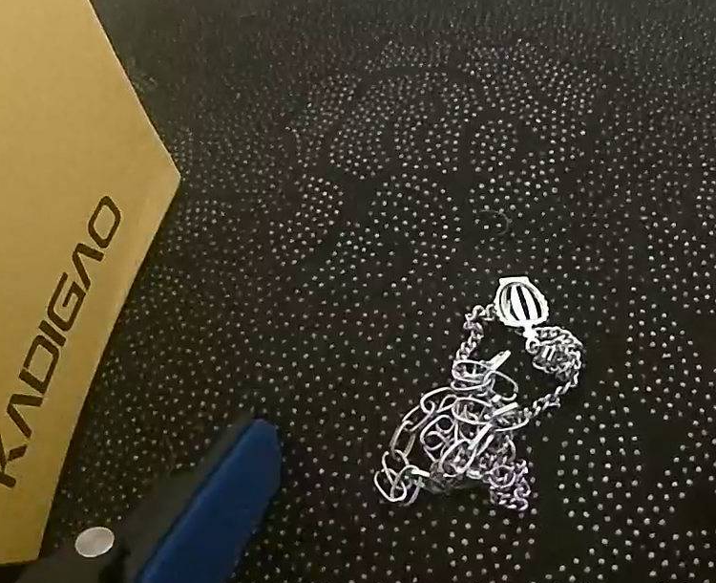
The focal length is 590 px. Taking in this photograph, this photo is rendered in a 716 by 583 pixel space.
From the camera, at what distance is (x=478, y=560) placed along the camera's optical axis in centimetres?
10.0

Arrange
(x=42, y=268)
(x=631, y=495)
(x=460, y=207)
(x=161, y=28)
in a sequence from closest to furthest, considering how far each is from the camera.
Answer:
(x=631, y=495)
(x=42, y=268)
(x=460, y=207)
(x=161, y=28)

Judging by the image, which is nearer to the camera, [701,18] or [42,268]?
[42,268]

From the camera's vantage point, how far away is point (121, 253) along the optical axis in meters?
0.14

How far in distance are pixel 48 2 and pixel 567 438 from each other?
0.464ft

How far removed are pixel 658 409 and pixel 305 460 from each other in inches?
2.87

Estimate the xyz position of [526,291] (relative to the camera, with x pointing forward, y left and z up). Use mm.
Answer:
(126, -37, 0)

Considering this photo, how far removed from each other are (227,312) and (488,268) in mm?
64

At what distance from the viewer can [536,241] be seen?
5.22 inches

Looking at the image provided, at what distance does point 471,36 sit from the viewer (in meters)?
0.18

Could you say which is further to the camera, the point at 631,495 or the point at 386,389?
the point at 386,389

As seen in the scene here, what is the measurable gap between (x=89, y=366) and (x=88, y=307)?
1.5 centimetres

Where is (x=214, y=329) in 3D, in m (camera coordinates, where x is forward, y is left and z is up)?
(0.142, 0.036, -0.009)

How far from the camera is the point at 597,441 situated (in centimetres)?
10.5

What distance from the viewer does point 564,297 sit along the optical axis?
12.3 cm

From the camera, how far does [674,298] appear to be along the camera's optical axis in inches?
4.55

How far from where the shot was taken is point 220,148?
0.18 metres
